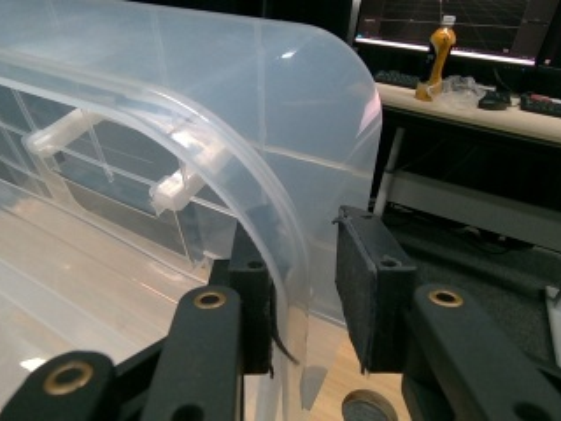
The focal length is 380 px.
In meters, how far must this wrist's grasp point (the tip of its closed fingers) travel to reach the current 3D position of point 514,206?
1.524

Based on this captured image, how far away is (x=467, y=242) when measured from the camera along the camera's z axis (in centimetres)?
181.9

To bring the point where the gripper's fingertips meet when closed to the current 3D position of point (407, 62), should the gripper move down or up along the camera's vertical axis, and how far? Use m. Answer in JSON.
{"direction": "up", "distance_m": 0.531}

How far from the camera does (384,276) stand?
2.96 inches

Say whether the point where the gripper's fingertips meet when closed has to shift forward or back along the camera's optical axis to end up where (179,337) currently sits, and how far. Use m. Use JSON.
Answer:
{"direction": "back", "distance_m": 0.052}

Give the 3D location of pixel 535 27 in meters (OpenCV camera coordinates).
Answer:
(0.760, -0.547, 1.139)

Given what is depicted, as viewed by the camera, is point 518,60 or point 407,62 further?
point 407,62

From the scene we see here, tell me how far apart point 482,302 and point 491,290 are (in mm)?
101

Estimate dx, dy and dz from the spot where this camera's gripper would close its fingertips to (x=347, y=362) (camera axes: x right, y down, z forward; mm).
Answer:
(60, 144, 266)

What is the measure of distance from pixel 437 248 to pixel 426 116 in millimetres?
1004

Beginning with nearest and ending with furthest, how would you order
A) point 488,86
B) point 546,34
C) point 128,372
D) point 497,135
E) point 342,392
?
point 128,372 → point 342,392 → point 497,135 → point 546,34 → point 488,86

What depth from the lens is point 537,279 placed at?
63.66 inches

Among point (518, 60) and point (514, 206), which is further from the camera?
point (514, 206)

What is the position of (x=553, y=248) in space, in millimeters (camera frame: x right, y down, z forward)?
(984, 136, 1382)

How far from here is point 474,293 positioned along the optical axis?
1.508m

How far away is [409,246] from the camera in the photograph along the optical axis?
5.741 feet

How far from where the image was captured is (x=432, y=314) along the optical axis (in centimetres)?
6.6

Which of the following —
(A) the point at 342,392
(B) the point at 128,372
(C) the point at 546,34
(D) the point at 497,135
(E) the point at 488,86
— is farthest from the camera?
(E) the point at 488,86

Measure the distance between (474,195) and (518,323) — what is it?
48.7 centimetres

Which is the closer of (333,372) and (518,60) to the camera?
(333,372)

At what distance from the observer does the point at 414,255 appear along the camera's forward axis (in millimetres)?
1699

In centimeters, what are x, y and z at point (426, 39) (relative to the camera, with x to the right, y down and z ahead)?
(48.7, -57.0, 127.0)

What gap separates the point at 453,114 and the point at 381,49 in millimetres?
539

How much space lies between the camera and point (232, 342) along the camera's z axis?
60 millimetres

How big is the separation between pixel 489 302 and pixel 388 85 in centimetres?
91.6

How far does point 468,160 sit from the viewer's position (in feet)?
5.292

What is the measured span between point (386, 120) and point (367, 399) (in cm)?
73.9
